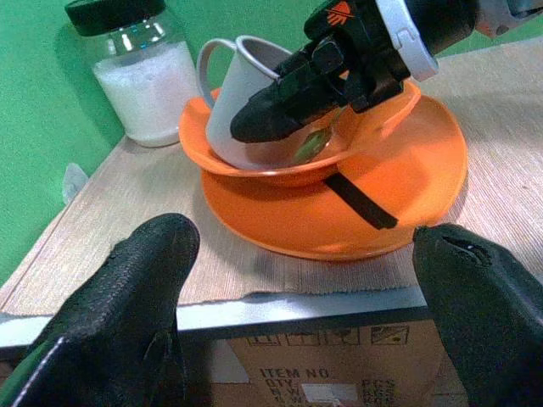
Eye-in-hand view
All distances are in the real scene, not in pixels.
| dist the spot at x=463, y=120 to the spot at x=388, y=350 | 34.9 centimeters |
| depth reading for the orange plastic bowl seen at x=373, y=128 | 25.4 centimeters |
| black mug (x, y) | not in view |
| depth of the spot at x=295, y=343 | 51.8 centimeters |
